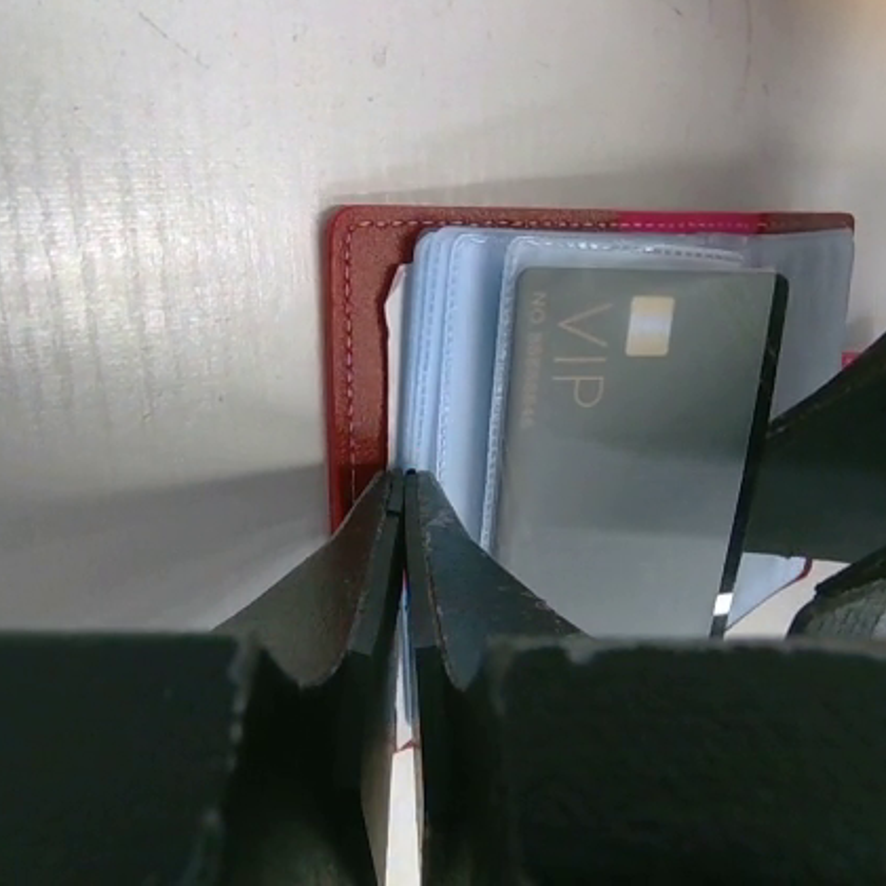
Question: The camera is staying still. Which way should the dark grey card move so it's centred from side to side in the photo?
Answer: Left

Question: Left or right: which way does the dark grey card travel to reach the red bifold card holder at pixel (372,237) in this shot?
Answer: Left

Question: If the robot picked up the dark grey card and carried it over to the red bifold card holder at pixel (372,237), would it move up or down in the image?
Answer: Up

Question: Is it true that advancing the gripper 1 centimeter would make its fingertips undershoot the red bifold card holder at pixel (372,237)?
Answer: Yes

